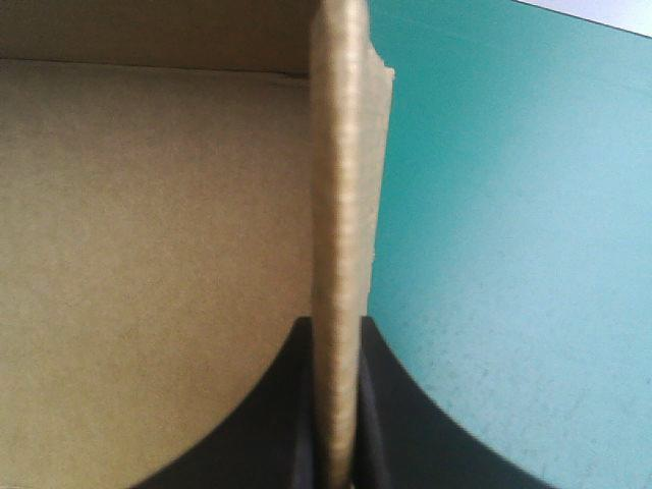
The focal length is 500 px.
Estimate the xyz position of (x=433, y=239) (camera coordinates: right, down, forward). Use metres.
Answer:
(0.077, 0.013, 0.355)

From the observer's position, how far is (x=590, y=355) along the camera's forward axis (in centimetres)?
30.7

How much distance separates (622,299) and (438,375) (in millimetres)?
125

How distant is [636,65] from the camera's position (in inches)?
15.43

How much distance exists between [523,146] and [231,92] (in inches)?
10.68

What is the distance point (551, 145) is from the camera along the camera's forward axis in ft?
1.22

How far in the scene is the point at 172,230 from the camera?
7.09 inches

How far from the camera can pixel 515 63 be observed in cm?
41.0

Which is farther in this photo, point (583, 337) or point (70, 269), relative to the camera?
point (583, 337)

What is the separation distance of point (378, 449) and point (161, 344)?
13.4 centimetres

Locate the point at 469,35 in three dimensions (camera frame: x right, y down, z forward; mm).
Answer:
(122, -158, 431)

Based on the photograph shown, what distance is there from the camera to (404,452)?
6.7 cm

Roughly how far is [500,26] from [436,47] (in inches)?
2.22

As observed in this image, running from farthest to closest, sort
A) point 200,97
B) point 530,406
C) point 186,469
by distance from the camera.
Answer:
point 530,406 → point 200,97 → point 186,469

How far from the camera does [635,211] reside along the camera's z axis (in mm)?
342

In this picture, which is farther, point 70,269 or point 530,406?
point 530,406

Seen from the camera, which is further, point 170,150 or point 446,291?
point 446,291

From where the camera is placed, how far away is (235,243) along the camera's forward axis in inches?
7.00

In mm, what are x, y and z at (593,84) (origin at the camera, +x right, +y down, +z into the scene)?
(206, -105, 390)

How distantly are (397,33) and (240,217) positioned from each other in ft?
1.07

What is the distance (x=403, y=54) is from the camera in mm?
432

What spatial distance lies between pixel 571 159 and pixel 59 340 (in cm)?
33.9

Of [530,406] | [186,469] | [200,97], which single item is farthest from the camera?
[530,406]
